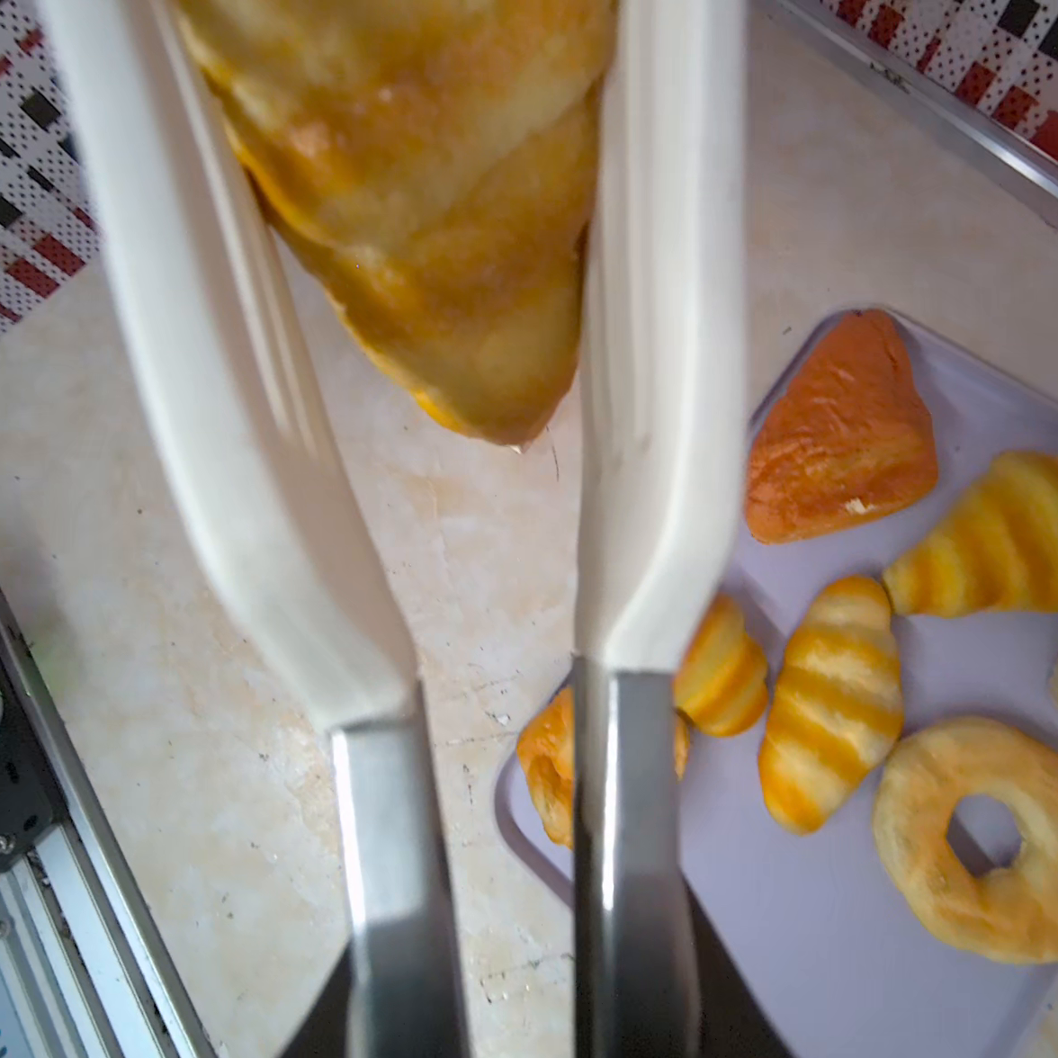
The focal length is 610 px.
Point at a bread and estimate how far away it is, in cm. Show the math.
Pixel: (843, 452)
Edge pixels: (800, 367), (858, 523)
Size in the image = sqrt((858 - 800)^2 + (523 - 367)^2) = 166 px
Real size: about 9.0 cm
Distance from the camera = focal length * real size / size in the image = 610 * 9.0 / 166 = 33.1 cm
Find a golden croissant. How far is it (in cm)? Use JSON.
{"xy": [837, 717], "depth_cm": 30.7}
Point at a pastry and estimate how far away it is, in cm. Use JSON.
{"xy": [1023, 912], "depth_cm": 28.3}
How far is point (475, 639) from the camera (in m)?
0.386
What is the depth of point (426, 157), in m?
0.065
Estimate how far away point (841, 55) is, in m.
0.448
